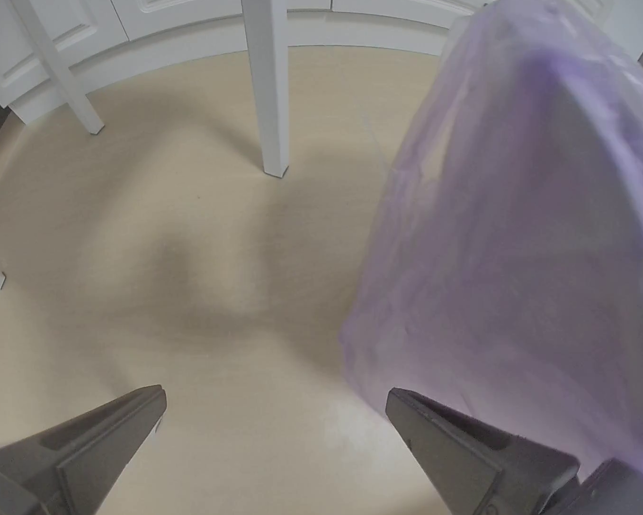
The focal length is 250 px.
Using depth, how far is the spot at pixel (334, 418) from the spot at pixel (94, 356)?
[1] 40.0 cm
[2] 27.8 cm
2
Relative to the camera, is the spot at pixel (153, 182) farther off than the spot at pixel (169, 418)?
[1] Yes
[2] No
1
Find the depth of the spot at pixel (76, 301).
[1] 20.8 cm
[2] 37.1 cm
1
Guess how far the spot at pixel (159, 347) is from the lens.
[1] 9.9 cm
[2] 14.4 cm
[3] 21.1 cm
3
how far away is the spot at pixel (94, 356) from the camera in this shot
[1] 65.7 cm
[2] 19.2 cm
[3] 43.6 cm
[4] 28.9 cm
2
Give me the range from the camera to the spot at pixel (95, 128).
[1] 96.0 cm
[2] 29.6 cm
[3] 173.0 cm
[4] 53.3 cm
2
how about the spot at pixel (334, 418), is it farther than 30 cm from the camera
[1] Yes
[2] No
2
